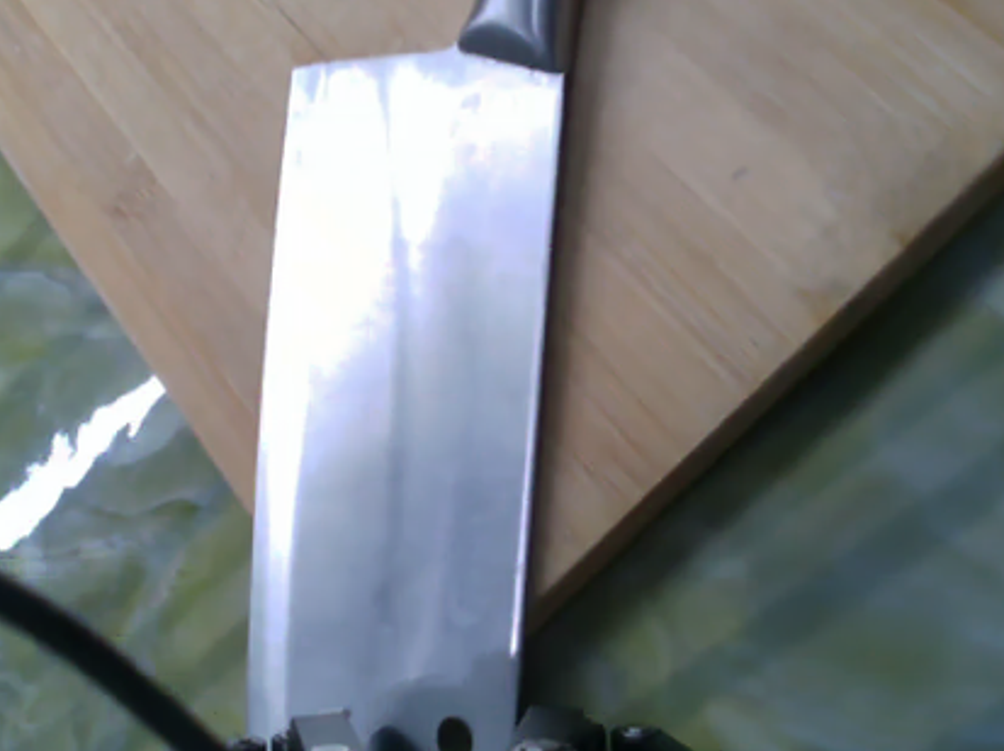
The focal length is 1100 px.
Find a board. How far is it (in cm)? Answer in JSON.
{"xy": [801, 127], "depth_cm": 23.4}
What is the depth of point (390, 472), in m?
0.265
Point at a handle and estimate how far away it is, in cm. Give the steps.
Location: (531, 42)
Edge pixels: (463, 34), (574, 34)
Span in pixels = 574 - 463 = 111 px
Real span ~ 2.6 cm
Depth = focal length * real span / span in pixels = 1100 * 2.6 / 111 = 25.8 cm
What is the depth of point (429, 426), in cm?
26.1
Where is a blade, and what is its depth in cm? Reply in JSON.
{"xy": [424, 137], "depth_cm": 26.7}
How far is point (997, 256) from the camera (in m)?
0.228
